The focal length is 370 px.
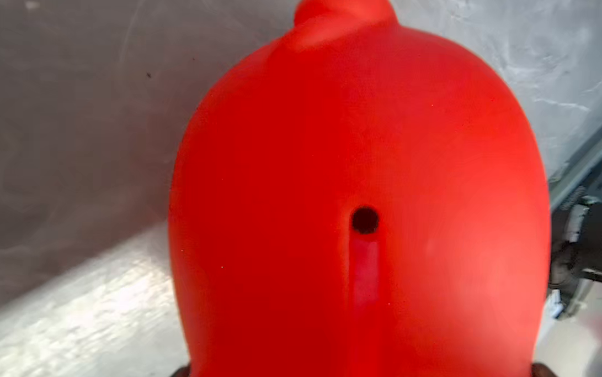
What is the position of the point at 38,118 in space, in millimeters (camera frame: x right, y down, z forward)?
(-76, -20, 125)

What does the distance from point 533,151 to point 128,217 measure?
130 millimetres

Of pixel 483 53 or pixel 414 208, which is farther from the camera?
pixel 483 53

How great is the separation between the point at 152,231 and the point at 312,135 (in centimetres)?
9.8

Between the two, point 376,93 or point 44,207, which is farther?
point 44,207

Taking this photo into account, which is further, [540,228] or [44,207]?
[44,207]

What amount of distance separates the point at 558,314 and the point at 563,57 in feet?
0.837

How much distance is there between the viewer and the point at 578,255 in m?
0.312

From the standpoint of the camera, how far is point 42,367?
0.457 ft

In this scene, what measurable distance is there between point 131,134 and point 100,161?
0.040 feet

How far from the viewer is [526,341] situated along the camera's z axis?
0.074 m

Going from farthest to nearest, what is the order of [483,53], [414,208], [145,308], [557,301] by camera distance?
1. [557,301]
2. [483,53]
3. [145,308]
4. [414,208]

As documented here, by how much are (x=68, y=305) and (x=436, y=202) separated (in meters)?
0.128

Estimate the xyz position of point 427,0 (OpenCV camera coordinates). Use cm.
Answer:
(6.9, -9.6, 19.1)

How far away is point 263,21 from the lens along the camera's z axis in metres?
0.150

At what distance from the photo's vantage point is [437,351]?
6.8 centimetres

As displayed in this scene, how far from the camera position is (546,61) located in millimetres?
264

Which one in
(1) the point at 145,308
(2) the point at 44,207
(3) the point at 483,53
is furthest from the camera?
(3) the point at 483,53

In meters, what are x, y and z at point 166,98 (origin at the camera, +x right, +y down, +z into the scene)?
(-0.046, -0.030, 0.140)

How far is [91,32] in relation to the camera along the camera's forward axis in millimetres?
126

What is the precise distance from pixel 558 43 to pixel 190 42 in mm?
287

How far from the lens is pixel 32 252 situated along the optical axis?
13.1cm

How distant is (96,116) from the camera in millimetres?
131
